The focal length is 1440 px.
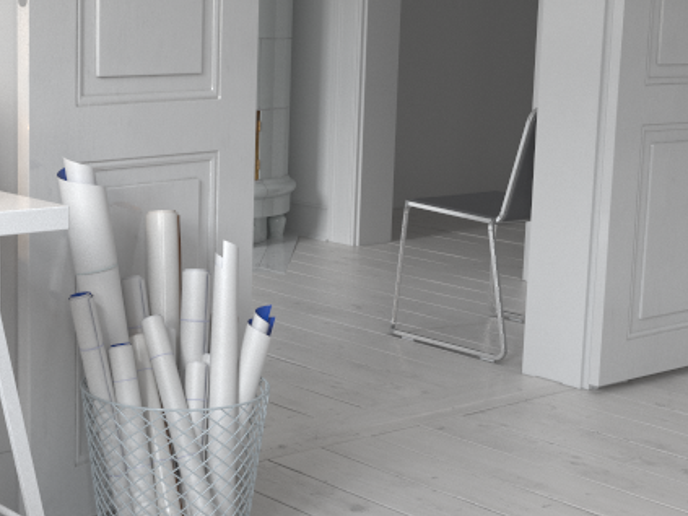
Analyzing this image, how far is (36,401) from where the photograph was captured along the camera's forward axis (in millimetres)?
2819

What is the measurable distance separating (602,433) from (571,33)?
45.5 inches

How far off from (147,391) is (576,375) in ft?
6.09

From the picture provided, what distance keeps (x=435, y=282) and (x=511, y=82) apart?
9.65 ft

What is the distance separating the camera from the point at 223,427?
8.82 feet

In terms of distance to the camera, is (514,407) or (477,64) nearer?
(514,407)

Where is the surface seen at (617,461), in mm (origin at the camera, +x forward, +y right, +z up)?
(3644, 665, -500)

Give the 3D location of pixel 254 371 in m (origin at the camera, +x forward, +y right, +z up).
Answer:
(2.87, -0.18, -0.23)

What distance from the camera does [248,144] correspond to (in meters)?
3.23

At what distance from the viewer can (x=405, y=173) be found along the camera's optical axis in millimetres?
8073

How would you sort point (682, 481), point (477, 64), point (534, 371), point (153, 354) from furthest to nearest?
point (477, 64), point (534, 371), point (682, 481), point (153, 354)

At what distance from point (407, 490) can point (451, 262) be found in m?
3.11

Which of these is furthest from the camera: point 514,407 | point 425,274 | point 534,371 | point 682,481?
point 425,274

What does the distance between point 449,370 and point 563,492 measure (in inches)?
44.2

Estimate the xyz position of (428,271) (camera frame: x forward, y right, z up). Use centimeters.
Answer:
(617, 35, -5)

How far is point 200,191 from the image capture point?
10.3 feet

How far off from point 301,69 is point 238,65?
12.3ft

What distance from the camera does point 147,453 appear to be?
2.67m

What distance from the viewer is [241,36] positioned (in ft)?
10.4

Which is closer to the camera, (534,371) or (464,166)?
(534,371)

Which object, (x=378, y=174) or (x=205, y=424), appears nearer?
(x=205, y=424)

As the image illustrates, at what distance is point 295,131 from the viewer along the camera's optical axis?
6.95 m

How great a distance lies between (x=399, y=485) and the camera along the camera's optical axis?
3.37 metres
